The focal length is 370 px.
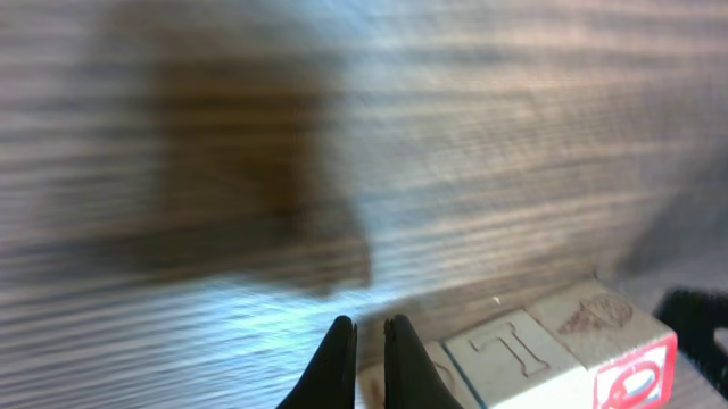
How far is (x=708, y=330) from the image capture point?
4.54 inches

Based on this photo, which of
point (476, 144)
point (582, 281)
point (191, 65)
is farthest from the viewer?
point (582, 281)

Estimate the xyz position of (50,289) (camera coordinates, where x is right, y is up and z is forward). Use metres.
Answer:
(-0.076, -0.020, 0.088)

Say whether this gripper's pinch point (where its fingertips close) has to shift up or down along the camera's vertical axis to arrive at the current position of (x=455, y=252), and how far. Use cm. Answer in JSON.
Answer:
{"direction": "up", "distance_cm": 1.9}

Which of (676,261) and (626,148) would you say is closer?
(626,148)

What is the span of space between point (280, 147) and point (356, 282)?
45mm

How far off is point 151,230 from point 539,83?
0.352ft

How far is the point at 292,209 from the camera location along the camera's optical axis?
9.5cm

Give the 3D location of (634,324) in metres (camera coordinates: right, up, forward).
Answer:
(0.082, -0.036, 0.112)

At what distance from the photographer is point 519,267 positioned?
0.121m

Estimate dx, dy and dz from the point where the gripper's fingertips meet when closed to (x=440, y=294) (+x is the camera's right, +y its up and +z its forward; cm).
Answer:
(2.5, 0.5, 2.2)

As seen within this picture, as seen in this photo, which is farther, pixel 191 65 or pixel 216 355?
pixel 216 355

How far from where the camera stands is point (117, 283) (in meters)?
0.091

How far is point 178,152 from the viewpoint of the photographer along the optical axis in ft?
0.276

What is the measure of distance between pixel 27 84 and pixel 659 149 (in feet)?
0.556

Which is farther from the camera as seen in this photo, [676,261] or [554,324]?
[676,261]

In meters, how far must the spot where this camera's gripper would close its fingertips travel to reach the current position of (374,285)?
0.018

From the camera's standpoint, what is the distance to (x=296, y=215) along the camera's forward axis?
9.6cm

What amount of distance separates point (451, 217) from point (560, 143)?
0.039 meters

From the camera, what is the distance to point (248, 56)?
0.081m

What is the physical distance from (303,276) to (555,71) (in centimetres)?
9.0

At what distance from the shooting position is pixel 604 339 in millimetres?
107

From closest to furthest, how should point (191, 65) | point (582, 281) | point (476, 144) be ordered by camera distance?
point (191, 65), point (476, 144), point (582, 281)

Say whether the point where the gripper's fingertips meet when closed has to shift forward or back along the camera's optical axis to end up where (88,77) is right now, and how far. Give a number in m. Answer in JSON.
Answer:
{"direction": "back", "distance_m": 0.020}

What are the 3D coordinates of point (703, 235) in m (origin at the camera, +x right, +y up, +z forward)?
(0.128, -0.011, 0.139)

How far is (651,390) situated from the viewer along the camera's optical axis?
112mm
